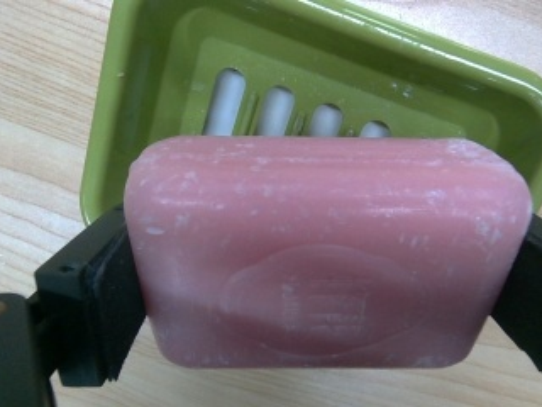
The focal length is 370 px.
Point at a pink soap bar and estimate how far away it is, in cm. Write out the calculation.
Pixel: (324, 246)
Edges: (134, 251), (515, 251)
Size in pixels = 515 - 134 = 381 px
Real size ≈ 6.9 cm
Distance from the camera = focal length * real size / size in pixels = 370 * 6.9 / 381 = 6.7 cm
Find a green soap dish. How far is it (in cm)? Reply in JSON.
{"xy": [354, 63], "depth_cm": 11.2}
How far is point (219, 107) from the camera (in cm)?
12.5
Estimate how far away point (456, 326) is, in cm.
7.5
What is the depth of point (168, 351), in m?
0.078
